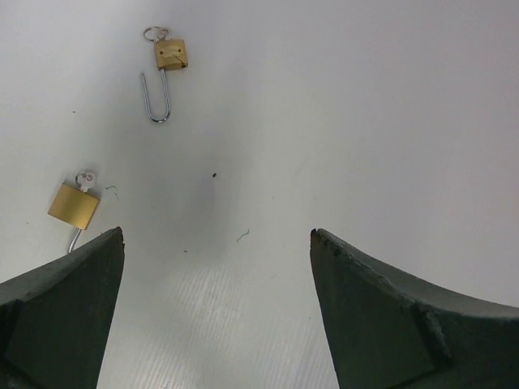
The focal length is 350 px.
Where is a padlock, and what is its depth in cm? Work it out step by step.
Position in the image: (169, 48)
Edges: (155, 57), (186, 51)
Size in the image = √((186 - 155)² + (57 - 51)²) = 32 px
Real size ≈ 3.0 cm
Depth = focal length × real size / size in the image = 350 × 3.0 / 32 = 32.8 cm
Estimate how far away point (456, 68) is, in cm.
40.5
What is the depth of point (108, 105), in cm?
34.2
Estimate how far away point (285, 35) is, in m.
0.38
